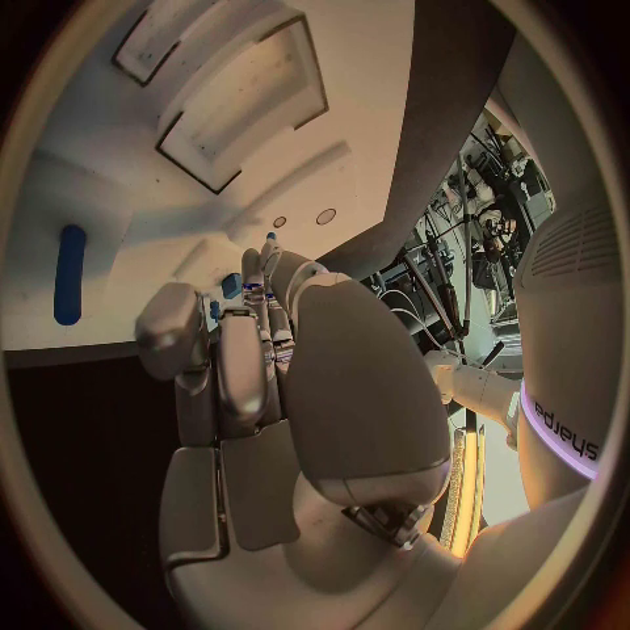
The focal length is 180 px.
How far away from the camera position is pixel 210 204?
0.10 m

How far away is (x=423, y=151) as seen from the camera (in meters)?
0.13

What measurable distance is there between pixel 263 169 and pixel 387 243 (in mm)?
361

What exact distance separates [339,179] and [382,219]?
15.5 cm

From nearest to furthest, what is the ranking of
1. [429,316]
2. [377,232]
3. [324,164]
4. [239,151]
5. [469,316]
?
[239,151]
[324,164]
[377,232]
[469,316]
[429,316]

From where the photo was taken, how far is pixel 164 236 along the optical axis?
0.10 m

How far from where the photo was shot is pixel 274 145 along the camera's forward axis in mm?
71

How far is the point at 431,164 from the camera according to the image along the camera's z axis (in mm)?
157

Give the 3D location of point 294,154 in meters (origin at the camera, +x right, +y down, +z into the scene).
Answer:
(-0.010, -0.083, 0.097)

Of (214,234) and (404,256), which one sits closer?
(214,234)

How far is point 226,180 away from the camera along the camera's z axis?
0.243 feet

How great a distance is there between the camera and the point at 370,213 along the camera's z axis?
0.704ft

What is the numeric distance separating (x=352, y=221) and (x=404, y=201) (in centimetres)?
9.9

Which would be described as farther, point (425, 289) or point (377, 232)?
point (425, 289)

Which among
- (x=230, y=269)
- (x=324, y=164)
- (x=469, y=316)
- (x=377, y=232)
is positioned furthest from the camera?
(x=469, y=316)

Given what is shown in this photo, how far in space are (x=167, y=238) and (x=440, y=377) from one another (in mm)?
568

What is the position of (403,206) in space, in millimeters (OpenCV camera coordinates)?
(148, -137, 238)

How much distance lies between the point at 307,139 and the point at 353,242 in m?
0.21

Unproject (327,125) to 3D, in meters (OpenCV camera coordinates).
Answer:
(0.011, -0.093, 0.085)

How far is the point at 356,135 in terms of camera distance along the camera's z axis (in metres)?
0.10

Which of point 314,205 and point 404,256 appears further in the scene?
point 404,256

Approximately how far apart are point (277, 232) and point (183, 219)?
0.279 ft

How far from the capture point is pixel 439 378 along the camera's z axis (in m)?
0.39
